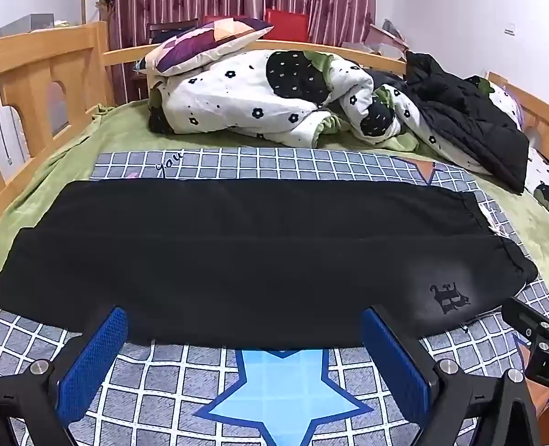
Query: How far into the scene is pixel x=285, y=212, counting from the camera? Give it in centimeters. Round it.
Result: The camera is 48 cm from pixel x=285, y=212.
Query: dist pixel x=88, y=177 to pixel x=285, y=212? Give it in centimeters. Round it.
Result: Straight line: 45 cm.
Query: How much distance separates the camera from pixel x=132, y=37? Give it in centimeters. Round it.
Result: Pixel x=132, y=37 sits about 170 cm away.
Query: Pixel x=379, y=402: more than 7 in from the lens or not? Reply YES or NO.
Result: YES
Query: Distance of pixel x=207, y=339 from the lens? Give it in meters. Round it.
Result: Its depth is about 0.28 m.
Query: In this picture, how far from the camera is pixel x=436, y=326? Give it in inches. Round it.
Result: About 12 in.
